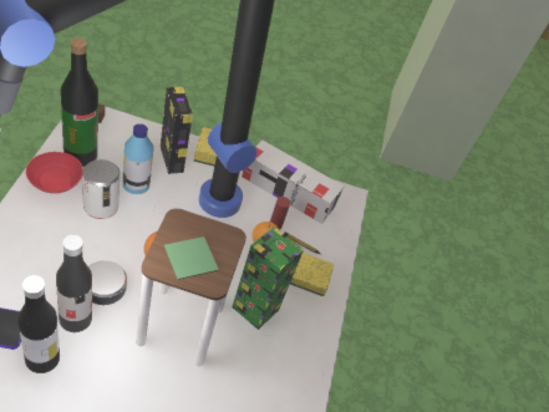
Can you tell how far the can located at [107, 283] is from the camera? 1.19 m
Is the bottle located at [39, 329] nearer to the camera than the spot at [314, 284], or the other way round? the bottle located at [39, 329]
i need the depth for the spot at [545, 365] 2.25 m
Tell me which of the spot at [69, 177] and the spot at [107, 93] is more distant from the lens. the spot at [107, 93]
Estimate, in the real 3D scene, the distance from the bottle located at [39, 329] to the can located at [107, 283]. 0.22 m
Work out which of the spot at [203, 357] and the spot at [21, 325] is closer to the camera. the spot at [21, 325]
